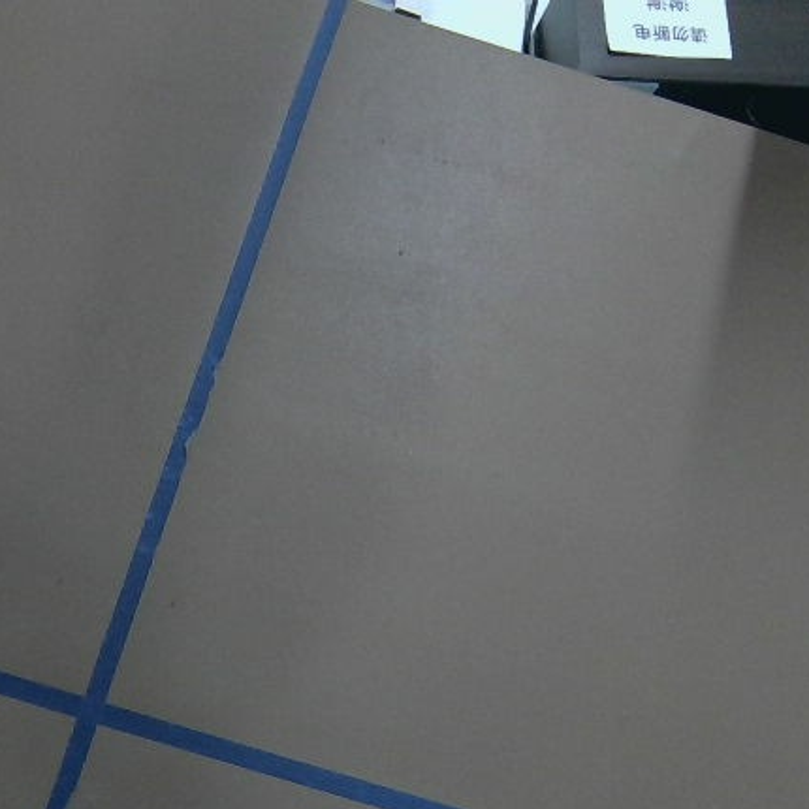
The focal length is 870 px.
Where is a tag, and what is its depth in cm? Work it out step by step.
Pixel: (691, 29)
Edges: (606, 29), (729, 29)
Span in pixels = 729 - 606 = 123 px
Physical span ≈ 7.9 cm
Depth = focal length * physical span / span in pixels = 870 * 7.9 / 123 = 55.9 cm
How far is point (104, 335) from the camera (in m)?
0.437
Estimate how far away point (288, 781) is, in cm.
40.5
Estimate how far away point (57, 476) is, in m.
0.422
